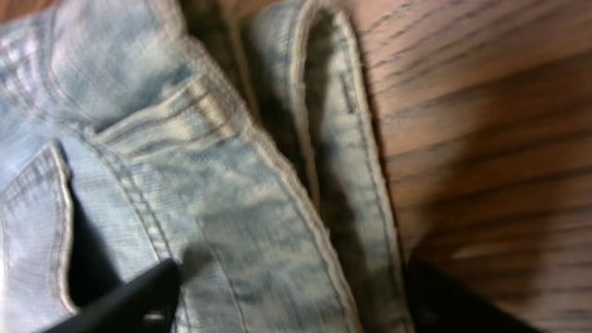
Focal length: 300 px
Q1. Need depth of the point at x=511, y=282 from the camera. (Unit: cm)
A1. 8.5

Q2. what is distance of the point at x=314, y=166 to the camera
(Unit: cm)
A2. 8.8

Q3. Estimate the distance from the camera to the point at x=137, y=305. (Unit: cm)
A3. 6.9

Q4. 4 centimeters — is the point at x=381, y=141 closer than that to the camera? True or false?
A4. False.

